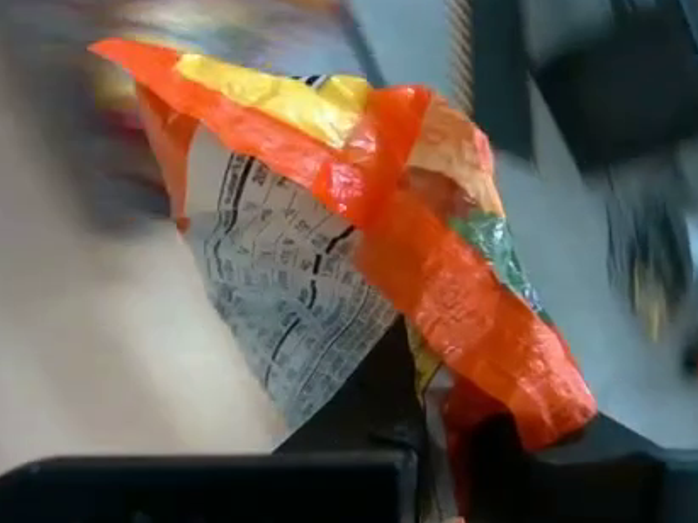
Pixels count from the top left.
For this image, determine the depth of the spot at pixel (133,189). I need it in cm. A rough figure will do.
29
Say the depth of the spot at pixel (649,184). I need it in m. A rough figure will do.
2.78
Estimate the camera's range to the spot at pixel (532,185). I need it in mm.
2131
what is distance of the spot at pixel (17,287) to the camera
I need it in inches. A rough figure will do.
11
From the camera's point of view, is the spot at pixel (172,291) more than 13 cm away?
yes
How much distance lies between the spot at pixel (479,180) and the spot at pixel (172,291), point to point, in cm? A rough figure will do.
26
